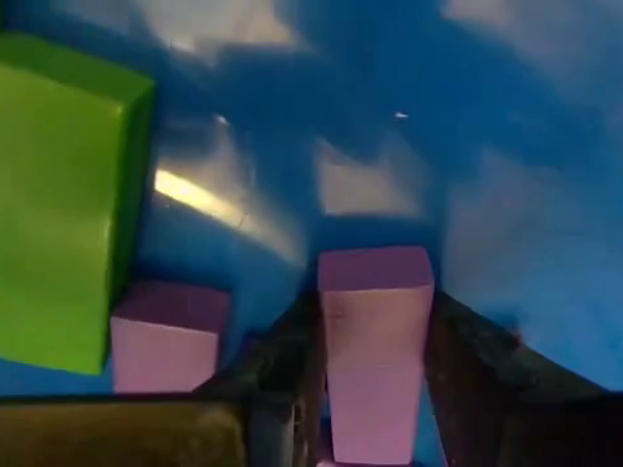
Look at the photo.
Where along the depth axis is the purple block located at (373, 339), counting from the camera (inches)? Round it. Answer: approx. 4 inches
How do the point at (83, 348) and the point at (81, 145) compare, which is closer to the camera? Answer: the point at (81, 145)
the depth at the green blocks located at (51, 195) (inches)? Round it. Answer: approx. 3 inches
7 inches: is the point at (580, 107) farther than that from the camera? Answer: nope
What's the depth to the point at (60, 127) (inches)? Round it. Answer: approx. 3 inches
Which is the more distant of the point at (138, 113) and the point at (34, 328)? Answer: the point at (34, 328)
